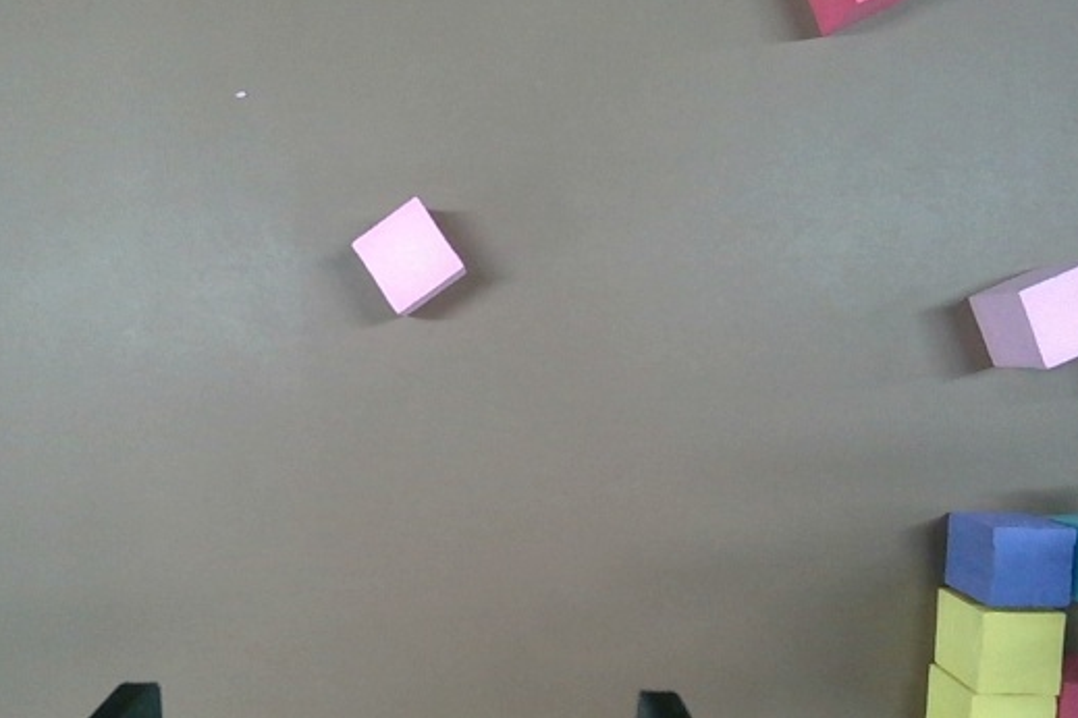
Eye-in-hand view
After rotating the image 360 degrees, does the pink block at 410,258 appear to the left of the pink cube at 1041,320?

Yes

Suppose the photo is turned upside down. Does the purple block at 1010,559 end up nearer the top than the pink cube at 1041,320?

Yes

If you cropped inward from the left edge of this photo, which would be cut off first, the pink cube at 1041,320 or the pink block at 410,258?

The pink block

